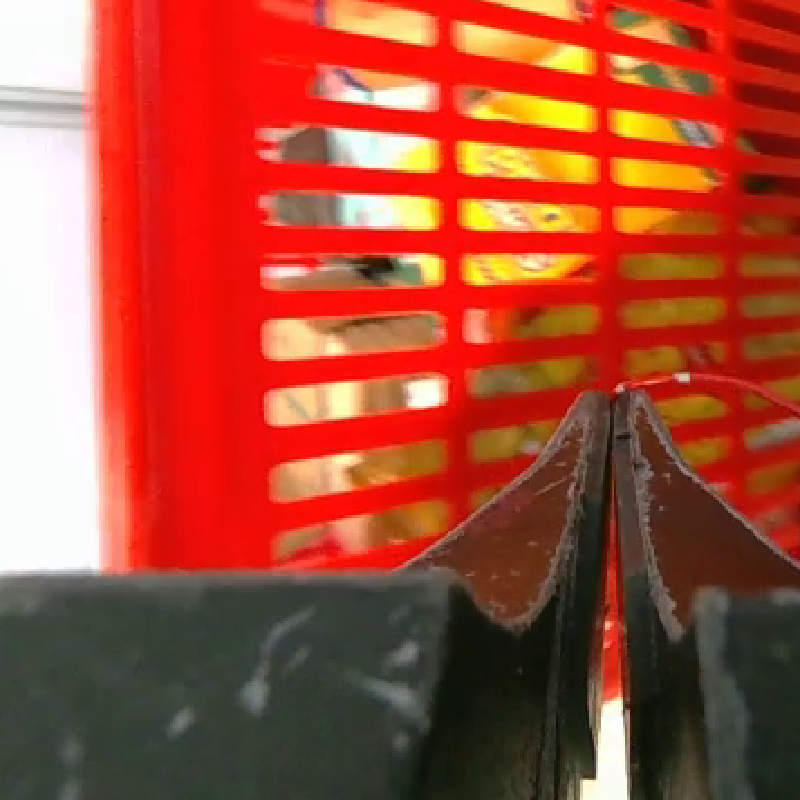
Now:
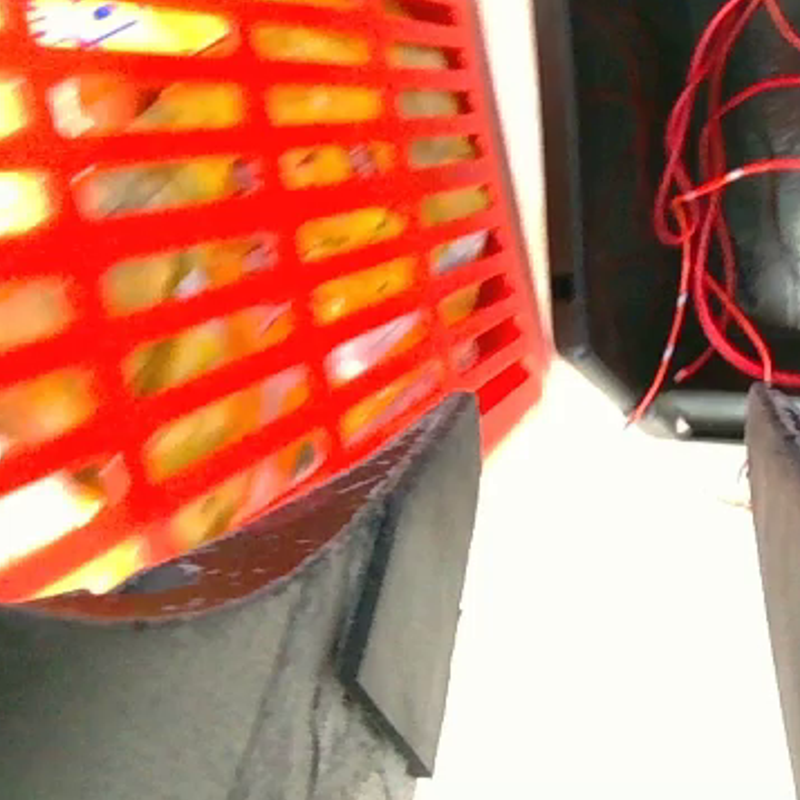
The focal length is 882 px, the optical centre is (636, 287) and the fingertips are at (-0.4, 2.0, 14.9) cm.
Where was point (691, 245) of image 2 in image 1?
out of view
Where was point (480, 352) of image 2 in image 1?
[795, 519]
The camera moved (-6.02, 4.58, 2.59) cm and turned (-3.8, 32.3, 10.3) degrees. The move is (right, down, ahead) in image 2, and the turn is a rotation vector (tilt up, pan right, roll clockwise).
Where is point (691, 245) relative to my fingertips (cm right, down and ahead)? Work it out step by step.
Match in image 1: out of view, so can't triangulate
Depth ≈ 24.9 cm
Right of the camera = (x - centre x) × depth / focal length = (691 - 636) × 24.9 / 882 = 1.6 cm
Down from the camera = (y - centre y) × depth / focal length = (245 - 287) × 24.9 / 882 = -1.2 cm
Offset = (right, down, depth) - fingertips = (1.6, -1.2, 24.9) - (-0.4, 2.0, 14.9) = (2.0, -3.2, 10.0) cm
Between the fingers? no
